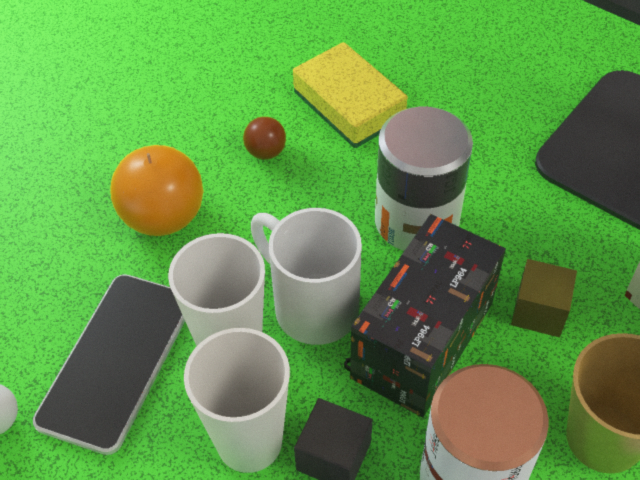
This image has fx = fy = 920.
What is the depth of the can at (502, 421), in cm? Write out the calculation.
Real size ≈ 7.4 cm
Endpoints: (428, 421), (547, 421)
Size in pixels = 547 − 428 = 119 px
Depth = focal length × real size ÷ size in pixels = 920 × 7.4 ÷ 119 = 57.2 cm
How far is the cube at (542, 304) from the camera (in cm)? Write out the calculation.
Real size ≈ 5.5 cm
Endpoints: (536, 331), (552, 265)
Size in pixels = √((552 − 536)² + (331 − 265)²) = 68 px
Depth = focal length × real size ÷ size in pixels = 920 × 5.5 ÷ 68 = 74.4 cm
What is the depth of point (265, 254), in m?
0.757
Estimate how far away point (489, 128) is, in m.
0.877
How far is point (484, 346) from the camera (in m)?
0.734
